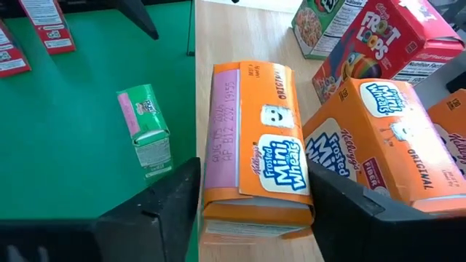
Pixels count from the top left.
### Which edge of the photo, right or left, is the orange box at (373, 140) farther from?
left

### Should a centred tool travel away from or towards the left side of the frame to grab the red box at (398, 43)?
away from

